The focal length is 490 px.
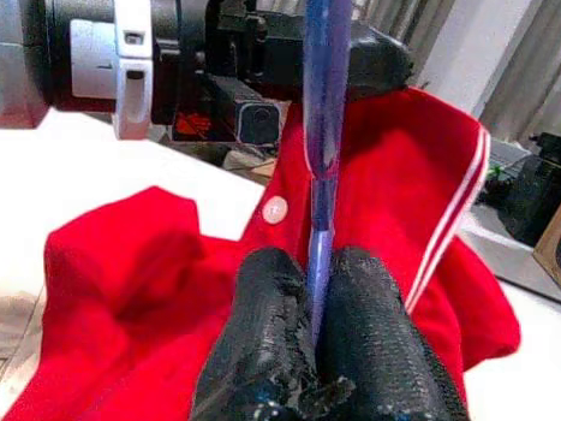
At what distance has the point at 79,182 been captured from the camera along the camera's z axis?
542 millimetres

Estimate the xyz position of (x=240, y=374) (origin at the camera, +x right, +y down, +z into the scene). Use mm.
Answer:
(-5, 21, 60)

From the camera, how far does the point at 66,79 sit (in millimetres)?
165

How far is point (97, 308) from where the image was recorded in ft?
0.92

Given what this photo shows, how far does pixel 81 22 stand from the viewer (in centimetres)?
15.6

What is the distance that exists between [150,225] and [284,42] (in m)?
0.23

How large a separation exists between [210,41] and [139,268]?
200 millimetres

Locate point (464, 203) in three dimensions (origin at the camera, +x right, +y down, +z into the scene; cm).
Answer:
(7.0, -0.2, 18.7)

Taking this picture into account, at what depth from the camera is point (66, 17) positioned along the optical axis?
0.510ft

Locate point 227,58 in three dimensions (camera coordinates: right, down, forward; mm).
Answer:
(-19, -55, 179)

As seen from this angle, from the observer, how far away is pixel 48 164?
558 millimetres

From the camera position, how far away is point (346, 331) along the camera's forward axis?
0.229 ft

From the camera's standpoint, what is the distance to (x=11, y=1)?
0.14 m

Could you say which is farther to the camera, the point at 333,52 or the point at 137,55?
the point at 137,55

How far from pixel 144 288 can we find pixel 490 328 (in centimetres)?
21.5

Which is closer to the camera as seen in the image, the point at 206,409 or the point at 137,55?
the point at 206,409

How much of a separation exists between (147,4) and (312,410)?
145mm

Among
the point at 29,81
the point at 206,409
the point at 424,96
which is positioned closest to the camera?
the point at 206,409

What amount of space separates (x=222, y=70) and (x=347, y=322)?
0.434 ft

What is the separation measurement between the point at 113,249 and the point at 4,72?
0.662 feet

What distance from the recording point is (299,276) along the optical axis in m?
0.08

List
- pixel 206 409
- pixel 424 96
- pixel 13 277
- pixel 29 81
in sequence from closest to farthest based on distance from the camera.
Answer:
pixel 206 409 → pixel 29 81 → pixel 424 96 → pixel 13 277

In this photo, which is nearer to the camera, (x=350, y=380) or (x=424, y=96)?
(x=350, y=380)
